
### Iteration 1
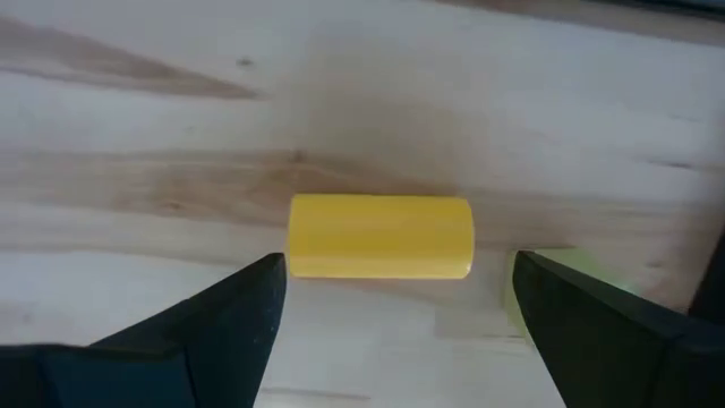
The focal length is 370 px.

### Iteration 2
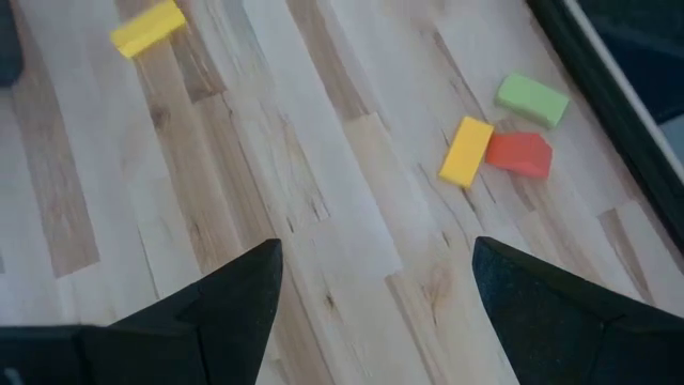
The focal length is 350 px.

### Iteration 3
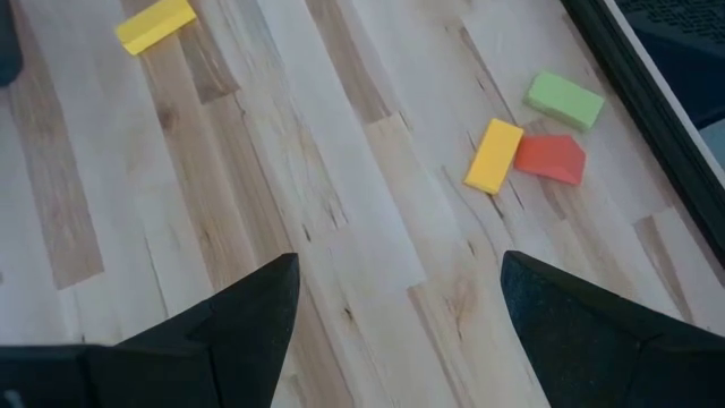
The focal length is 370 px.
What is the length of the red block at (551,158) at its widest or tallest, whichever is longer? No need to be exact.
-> 2 in
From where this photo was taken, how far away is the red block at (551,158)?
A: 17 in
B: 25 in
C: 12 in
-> C
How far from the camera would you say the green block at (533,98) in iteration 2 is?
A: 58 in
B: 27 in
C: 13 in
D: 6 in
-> C
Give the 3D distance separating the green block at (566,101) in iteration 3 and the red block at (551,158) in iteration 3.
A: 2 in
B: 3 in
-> A
